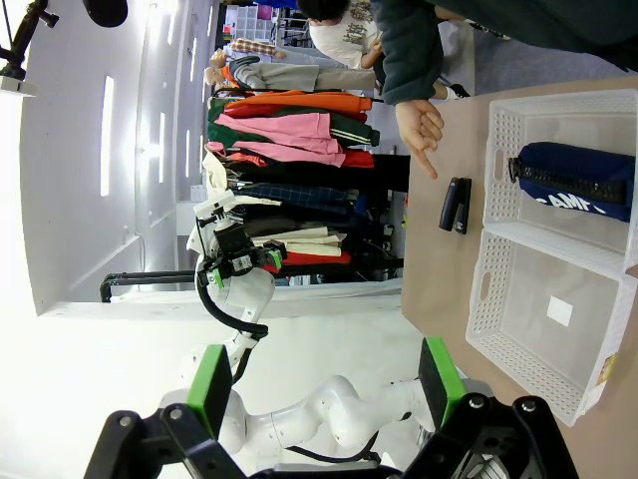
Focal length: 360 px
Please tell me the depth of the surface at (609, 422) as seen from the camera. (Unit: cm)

35 cm

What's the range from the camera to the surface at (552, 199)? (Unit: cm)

44 cm

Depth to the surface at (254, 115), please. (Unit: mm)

1759 mm

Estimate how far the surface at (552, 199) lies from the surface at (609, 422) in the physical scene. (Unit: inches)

13 in

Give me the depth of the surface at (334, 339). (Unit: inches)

80 in

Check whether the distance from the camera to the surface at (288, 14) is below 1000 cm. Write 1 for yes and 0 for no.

1

